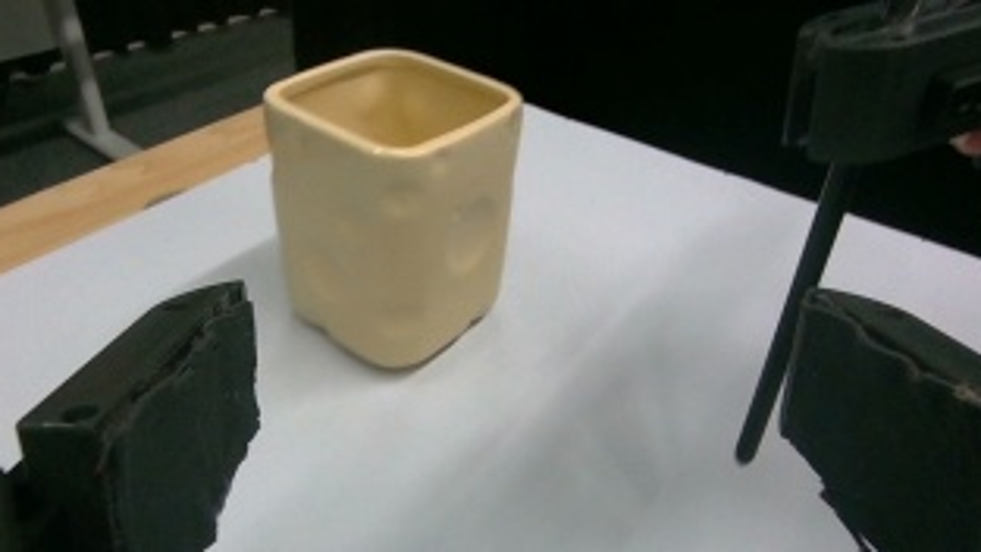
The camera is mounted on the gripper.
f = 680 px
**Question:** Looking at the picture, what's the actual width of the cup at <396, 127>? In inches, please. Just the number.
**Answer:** 3.8

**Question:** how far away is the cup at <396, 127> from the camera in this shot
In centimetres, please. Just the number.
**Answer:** 32.2

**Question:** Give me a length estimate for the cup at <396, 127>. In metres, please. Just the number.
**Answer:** 0.137

